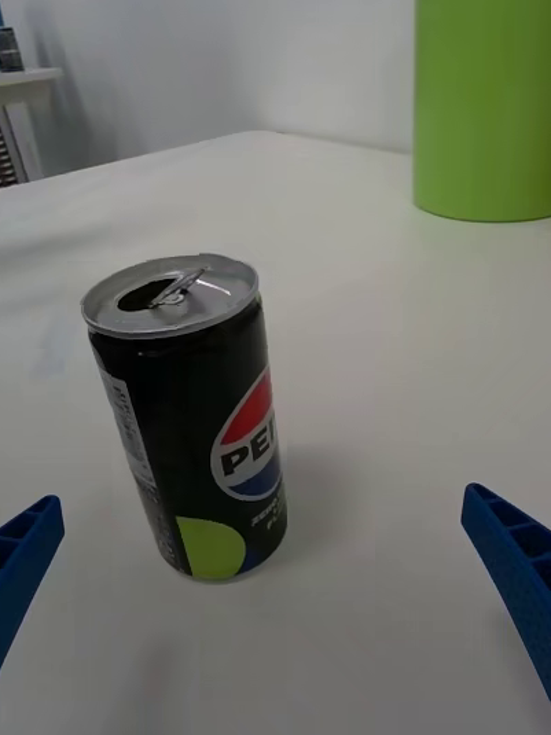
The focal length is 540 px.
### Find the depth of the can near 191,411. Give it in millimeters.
149 mm.

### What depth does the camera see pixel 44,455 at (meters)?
0.257 m.

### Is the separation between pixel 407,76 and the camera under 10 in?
No.

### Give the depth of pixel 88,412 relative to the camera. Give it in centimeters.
28.3 cm.

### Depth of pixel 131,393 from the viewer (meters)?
0.147 m.

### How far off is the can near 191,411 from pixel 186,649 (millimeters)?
81 mm.

